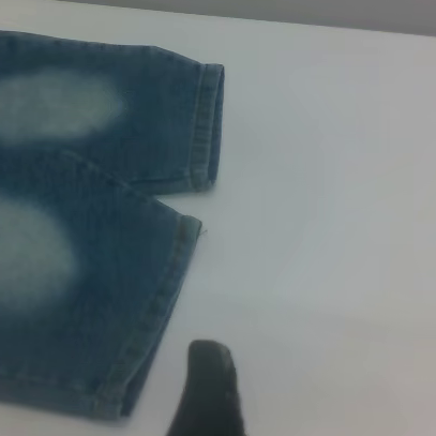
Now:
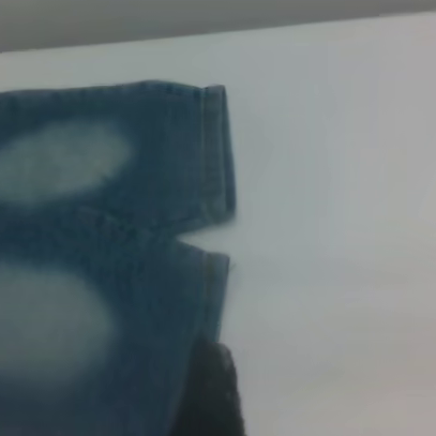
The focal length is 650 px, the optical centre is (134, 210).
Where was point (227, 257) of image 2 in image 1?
[200, 222]
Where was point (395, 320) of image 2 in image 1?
[352, 307]
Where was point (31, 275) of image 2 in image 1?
[2, 205]
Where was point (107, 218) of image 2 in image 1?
[89, 165]
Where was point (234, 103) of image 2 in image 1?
[230, 84]
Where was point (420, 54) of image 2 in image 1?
[416, 72]
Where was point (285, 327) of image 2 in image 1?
[245, 296]
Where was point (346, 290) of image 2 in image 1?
[309, 272]
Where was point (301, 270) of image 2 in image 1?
[269, 247]
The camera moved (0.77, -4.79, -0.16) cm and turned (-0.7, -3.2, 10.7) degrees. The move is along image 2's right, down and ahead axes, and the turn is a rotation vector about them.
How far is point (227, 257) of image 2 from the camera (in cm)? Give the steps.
In image 1: (200, 222)
Lens distortion: small
Corrected for the turn = (200, 222) rotated by (0.7, 3.2, -10.7) degrees = (237, 198)
Disparity in y = 198 - 257 = -59 px
Pixels from centre = 198 - 210 = -12 px
Depth = (focal length · move down - pixels from centre · move ahead) / disparity = (650 · (-4.79) - (-12) · (-0.16)) / (-59) = (-3113.5 - 1.92) / (-59) = -3115.42 / (-59) = 52.8 cm
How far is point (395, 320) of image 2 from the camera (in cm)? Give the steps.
In image 1: (352, 307)
Lens distortion: small
Corrected for the turn = (352, 307) rotated by (0.7, 3.2, -10.7) degrees = (407, 255)
Disparity in y = 255 - 320 = -65 px
Pixels from centre = 255 - 210 = 45 px
Depth = (focal length · move down - pixels from centre · move ahead) / disparity = (650 · (-4.79) - 45 · (-0.16)) / (-65) = (-3113.5 - (-7.2)) / (-65) = -3106.3 / (-65) = 47.8 cm
